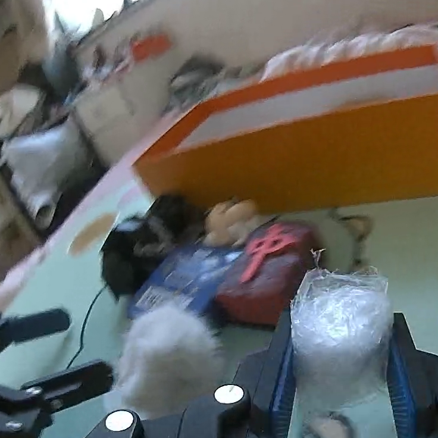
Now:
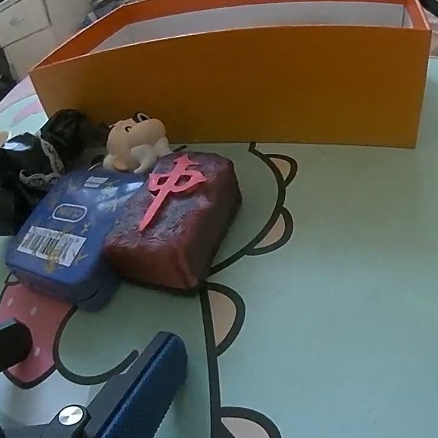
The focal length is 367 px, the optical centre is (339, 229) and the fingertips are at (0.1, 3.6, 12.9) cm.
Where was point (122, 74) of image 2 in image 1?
[212, 161]
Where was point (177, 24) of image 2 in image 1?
[253, 112]
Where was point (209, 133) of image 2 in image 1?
[293, 204]
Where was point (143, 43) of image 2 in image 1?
[228, 137]
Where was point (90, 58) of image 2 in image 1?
[183, 152]
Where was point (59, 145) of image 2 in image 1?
[165, 223]
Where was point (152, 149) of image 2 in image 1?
[245, 226]
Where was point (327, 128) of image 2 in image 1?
[390, 187]
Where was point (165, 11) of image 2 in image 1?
[241, 101]
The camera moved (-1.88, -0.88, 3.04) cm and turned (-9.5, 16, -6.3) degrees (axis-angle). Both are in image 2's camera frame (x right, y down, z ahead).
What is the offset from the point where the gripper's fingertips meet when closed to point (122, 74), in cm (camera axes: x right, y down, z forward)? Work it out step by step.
In image 1: (212, 161)
Lens distortion: too large to triangulate
Depth ~ 14.9 cm
Right of the camera ~ -11.0 cm
Down from the camera ~ -7.8 cm
From the fingertips = (right, down, depth) - fingertips = (-11.0, -7.8, 14.9) - (0.1, 3.6, 12.9) = (-11.1, -11.4, 2.0) cm
Is that point where the fingertips would close? no
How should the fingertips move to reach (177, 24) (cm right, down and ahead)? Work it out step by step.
In image 1: (253, 112)
Lens distortion: too large to triangulate
Depth ~ 23.3 cm
Right of the camera ~ -12.7 cm
Down from the camera ~ -16.1 cm
From the fingertips = (right, down, depth) - fingertips = (-12.7, -16.1, 23.3) - (0.1, 3.6, 12.9) = (-12.8, -19.7, 10.4) cm
Is that point where the fingertips would close? no
